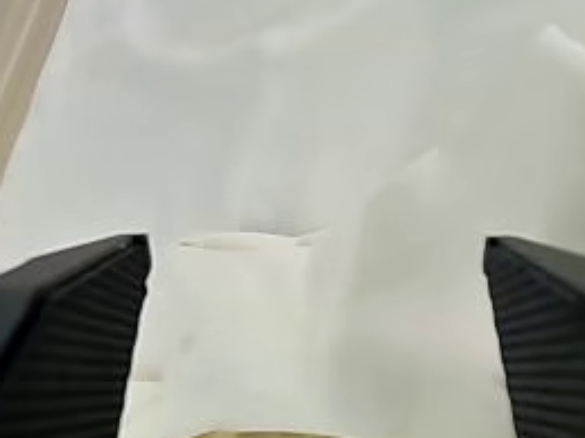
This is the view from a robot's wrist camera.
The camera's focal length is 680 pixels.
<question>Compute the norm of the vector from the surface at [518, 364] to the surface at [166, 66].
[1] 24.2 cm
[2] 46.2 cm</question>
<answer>[1] 24.2 cm</answer>
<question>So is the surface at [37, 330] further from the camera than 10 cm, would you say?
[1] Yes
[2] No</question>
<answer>[2] No</answer>
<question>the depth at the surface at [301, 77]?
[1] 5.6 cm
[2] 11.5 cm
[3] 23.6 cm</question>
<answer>[3] 23.6 cm</answer>
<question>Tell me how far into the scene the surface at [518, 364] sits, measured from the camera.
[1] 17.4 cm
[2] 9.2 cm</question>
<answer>[2] 9.2 cm</answer>
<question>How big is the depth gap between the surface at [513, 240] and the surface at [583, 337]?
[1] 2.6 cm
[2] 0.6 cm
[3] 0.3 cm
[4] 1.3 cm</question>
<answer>[1] 2.6 cm</answer>
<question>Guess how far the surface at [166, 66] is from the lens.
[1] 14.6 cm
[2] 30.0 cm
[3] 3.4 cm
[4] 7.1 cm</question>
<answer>[2] 30.0 cm</answer>
